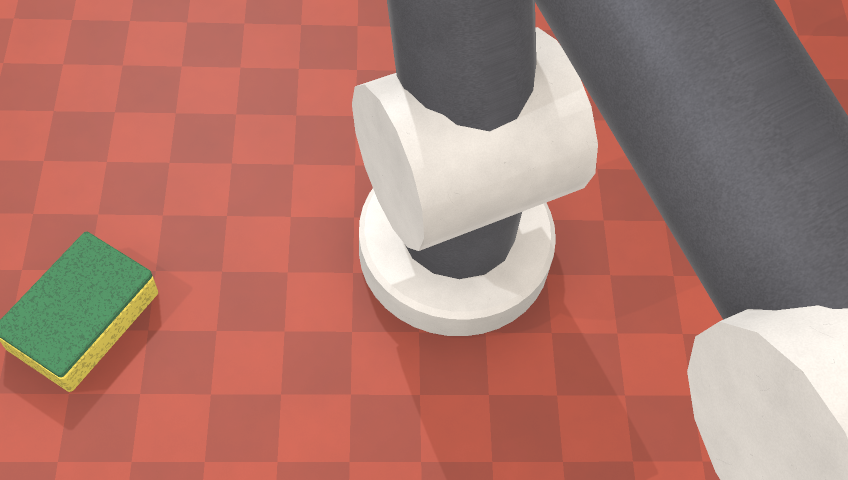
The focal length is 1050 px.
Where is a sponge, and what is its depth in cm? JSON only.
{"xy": [77, 310], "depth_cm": 71.4}
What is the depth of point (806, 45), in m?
0.911
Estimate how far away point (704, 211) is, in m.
0.410
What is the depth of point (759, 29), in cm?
40.6
